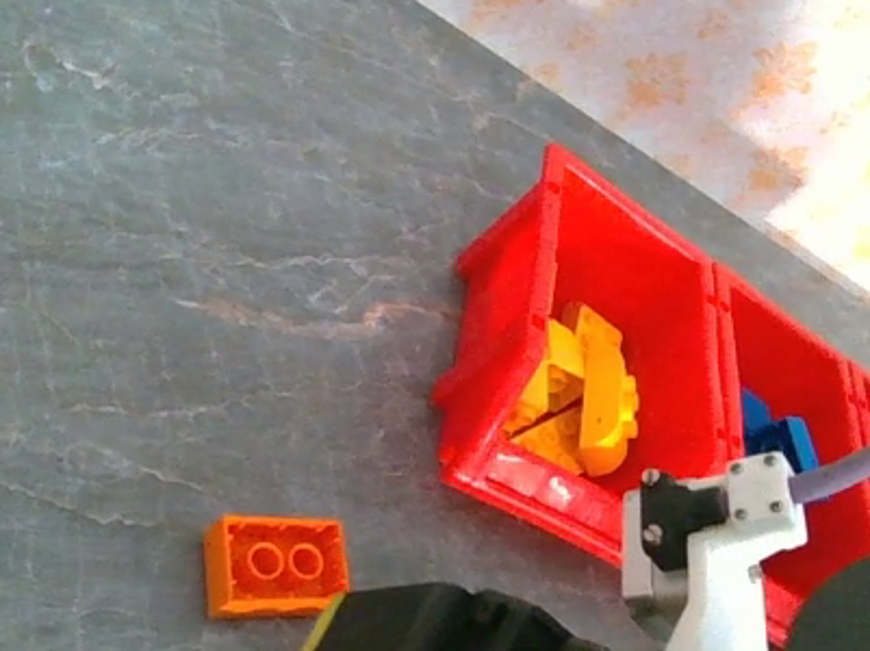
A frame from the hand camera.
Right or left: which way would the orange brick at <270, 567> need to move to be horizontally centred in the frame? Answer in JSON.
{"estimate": "right"}
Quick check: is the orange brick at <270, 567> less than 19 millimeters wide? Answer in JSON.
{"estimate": false}
